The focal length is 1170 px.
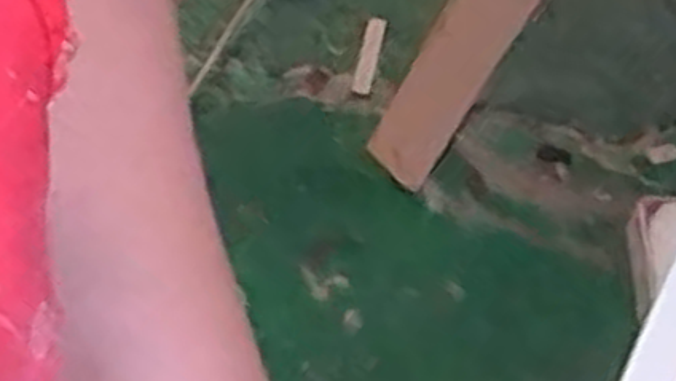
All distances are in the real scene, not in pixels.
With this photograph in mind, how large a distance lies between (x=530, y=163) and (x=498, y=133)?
0.198 feet

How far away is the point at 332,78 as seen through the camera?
1.440 meters

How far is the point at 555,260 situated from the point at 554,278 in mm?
25

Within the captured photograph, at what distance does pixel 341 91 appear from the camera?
143.1 cm

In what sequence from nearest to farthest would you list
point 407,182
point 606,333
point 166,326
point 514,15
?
point 166,326 < point 606,333 < point 407,182 < point 514,15

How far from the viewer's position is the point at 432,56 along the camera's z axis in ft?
4.829

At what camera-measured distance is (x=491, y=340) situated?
4.096 feet

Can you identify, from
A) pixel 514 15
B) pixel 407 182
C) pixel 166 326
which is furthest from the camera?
pixel 514 15

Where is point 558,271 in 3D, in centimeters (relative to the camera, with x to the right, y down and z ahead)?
(24.0, 8.8, 127.3)

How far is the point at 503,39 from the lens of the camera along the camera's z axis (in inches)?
59.46

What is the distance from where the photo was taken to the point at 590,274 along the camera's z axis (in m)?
1.265

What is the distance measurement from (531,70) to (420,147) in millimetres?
204

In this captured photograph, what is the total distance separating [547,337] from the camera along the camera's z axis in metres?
1.235

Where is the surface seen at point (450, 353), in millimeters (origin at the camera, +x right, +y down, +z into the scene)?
(119, 172, 1249)

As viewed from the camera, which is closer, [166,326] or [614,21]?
[166,326]

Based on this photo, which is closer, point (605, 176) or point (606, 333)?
point (606, 333)

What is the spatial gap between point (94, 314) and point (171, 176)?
0.037 meters

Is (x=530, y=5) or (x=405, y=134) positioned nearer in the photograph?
(x=405, y=134)

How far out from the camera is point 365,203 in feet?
4.367

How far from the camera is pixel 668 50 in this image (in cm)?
141.9

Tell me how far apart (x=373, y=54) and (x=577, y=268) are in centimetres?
37.2

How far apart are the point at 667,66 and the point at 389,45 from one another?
33.9 centimetres

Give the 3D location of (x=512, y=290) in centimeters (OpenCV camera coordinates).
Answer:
(18.9, 10.9, 127.1)
